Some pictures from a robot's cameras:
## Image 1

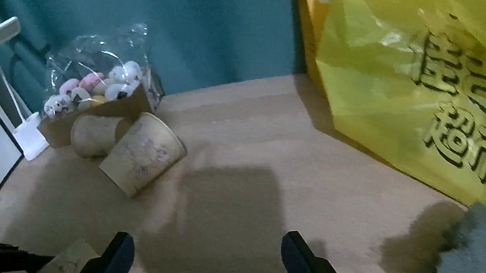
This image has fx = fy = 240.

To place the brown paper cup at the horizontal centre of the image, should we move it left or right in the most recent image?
Right.
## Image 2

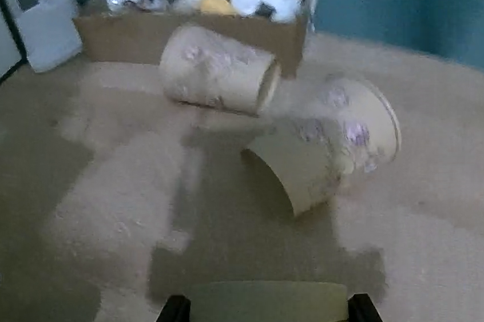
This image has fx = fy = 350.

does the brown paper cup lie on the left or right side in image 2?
Right.
